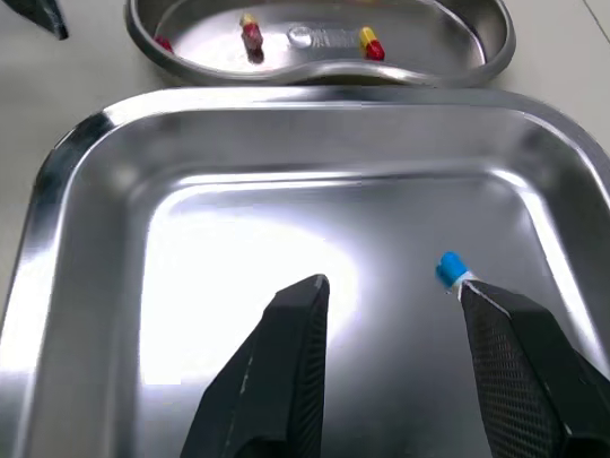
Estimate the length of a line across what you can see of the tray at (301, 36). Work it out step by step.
Physical size ≈ 18.3 cm
Opposite edges: (131, 36), (514, 36)
Apparent size = 514 - 131 = 383 px
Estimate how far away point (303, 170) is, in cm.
18.6
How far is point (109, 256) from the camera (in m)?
0.149
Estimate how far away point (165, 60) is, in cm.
17.9
